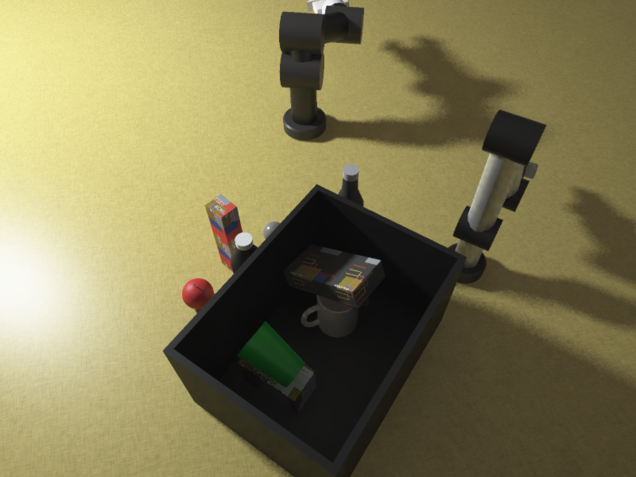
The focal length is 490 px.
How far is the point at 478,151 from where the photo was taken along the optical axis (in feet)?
4.191

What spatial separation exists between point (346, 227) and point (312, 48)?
0.468 metres

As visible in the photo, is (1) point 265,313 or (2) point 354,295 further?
(1) point 265,313

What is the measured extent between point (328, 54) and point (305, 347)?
1004mm

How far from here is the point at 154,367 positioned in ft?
3.047

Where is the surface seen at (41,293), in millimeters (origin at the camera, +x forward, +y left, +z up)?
(1031, 582, -116)

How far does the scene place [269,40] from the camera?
1606 mm

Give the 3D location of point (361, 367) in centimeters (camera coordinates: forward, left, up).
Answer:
(92.1, -8.2, -24.3)

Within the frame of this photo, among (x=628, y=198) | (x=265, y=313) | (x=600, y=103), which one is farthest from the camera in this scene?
(x=600, y=103)

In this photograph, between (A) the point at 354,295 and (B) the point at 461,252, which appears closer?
(A) the point at 354,295

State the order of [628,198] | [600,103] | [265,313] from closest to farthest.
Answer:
[265,313]
[628,198]
[600,103]

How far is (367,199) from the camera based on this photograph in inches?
46.44

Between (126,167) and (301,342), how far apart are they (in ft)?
2.204

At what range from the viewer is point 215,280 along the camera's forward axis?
1.046m

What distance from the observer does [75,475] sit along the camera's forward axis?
81.6 centimetres

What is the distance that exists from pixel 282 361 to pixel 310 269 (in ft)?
0.609

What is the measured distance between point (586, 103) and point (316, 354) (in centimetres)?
107.6

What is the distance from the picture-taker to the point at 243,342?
0.928 meters

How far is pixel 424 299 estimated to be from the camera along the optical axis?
947 mm

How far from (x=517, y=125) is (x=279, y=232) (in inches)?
16.24

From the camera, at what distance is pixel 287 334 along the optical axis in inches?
37.96

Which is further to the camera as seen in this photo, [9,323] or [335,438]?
[9,323]

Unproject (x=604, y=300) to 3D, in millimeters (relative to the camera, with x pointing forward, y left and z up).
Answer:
(1005, -589, -128)
